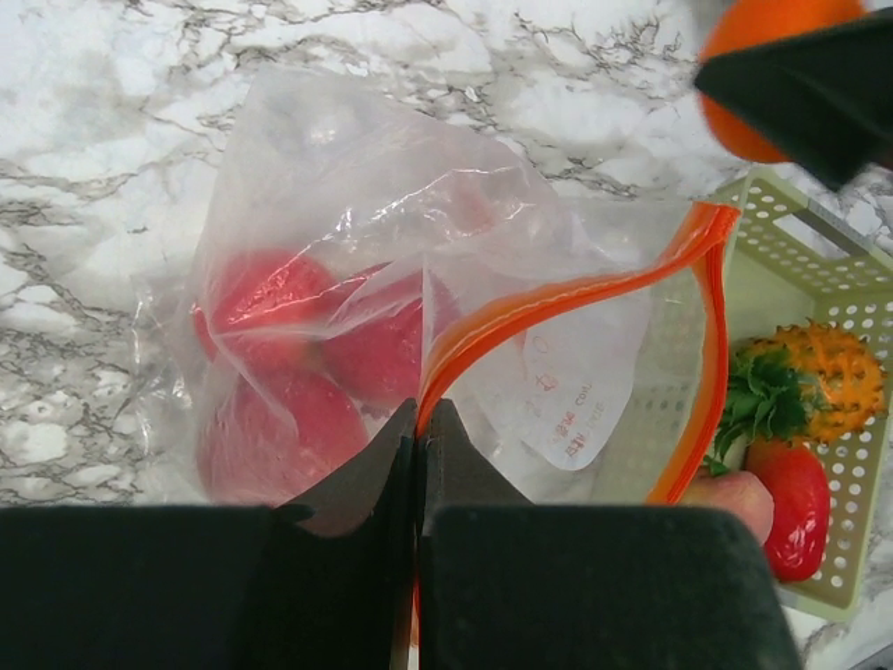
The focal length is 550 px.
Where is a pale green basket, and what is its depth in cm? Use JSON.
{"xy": [783, 282], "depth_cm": 51.8}
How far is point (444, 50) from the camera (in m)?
0.403
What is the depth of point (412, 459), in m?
0.102
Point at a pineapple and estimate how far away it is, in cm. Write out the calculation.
Position in the image: (807, 383)
Opposite edges: (777, 330), (801, 437)
Apparent size = sqrt((801 - 777)**2 + (437 - 330)**2) = 110 px
Physical size ~ 8.6 cm
Distance = focal length * physical size / apparent size = 550 * 8.6 / 110 = 43.0 cm
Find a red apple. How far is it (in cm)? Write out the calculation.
Position in the image: (268, 286)
Opposite edges: (210, 287), (298, 324)
Apparent size = sqrt((298 - 210)**2 + (324 - 287)**2) = 95 px
Physical size ~ 5.8 cm
Distance = focal length * physical size / apparent size = 550 * 5.8 / 95 = 33.6 cm
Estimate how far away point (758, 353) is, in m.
0.432
